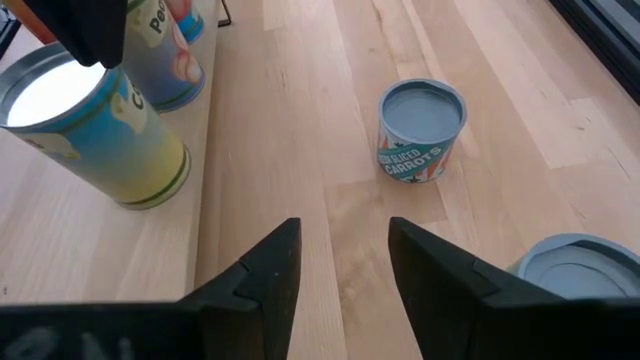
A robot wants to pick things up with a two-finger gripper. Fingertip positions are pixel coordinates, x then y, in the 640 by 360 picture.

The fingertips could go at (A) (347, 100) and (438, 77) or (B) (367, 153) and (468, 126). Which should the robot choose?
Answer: B

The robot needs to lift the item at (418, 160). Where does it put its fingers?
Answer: [[365, 128], [469, 146]]

